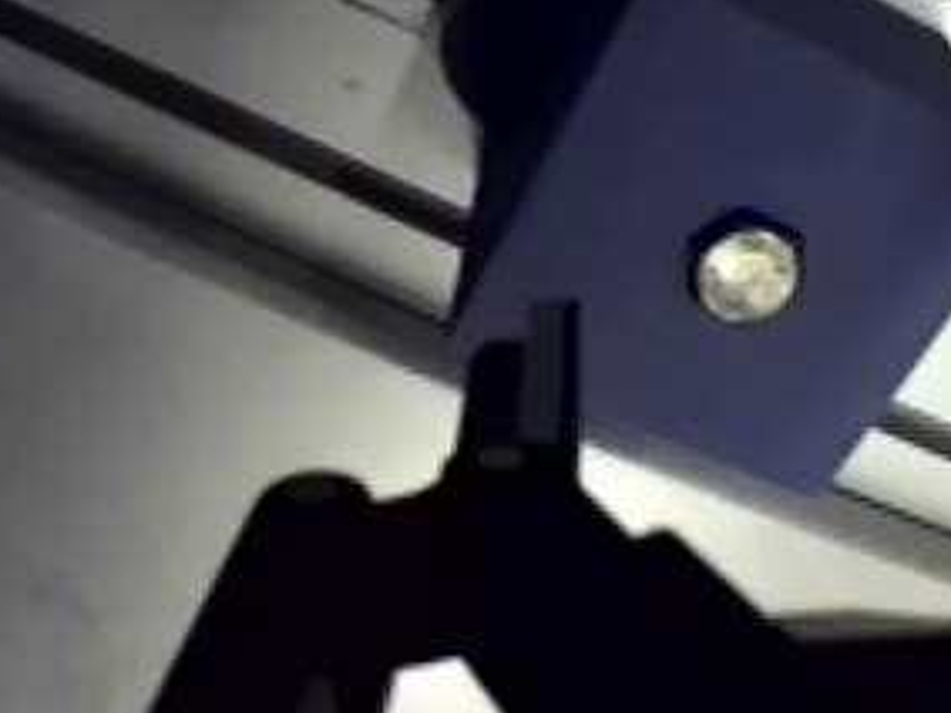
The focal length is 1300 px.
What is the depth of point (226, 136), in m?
0.28
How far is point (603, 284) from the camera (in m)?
0.21
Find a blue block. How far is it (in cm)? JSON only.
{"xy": [704, 89], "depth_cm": 19.5}
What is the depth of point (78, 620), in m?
0.32
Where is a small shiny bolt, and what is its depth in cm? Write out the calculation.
Location: (751, 260)
Opposite edges: (693, 272), (798, 272)
Apparent span = 798 - 693 = 105 px
Actual span ≈ 1.7 cm
Depth = focal length · actual span / apparent span = 1300 · 1.7 / 105 = 21.0 cm
